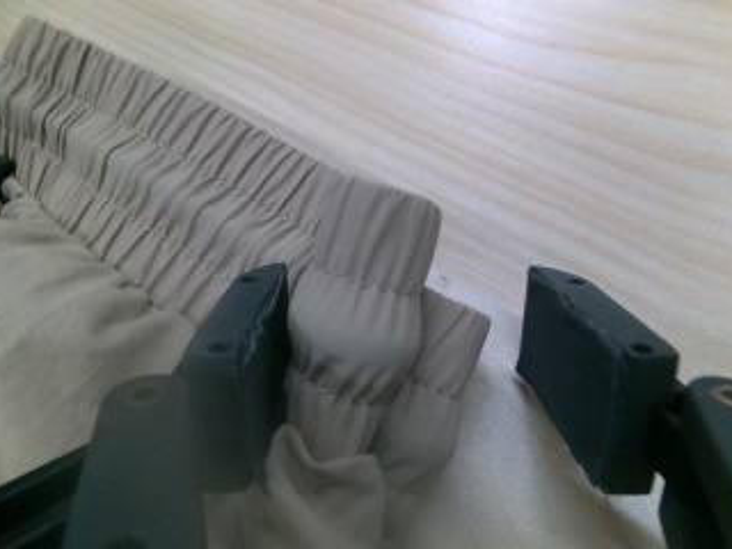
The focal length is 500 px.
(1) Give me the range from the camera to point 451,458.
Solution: 87 millimeters.
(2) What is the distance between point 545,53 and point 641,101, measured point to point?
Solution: 34 millimeters.
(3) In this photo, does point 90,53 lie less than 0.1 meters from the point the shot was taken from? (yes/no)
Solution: No.
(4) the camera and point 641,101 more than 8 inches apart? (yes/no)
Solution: No.
